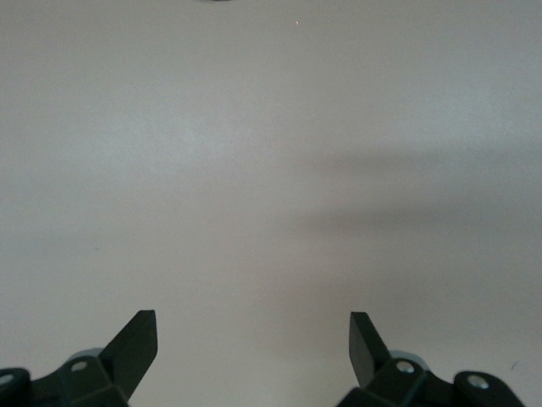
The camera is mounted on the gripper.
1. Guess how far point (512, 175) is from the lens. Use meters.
It's roughly 0.519 m from the lens.
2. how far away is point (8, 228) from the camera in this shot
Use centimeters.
That's 57.1 cm.
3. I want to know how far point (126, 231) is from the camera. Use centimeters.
Looks like 56.4 cm.
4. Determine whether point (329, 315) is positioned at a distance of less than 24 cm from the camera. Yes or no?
no
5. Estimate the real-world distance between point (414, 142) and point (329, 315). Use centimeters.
The distance is about 32.4 cm.
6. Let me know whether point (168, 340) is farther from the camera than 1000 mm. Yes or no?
no
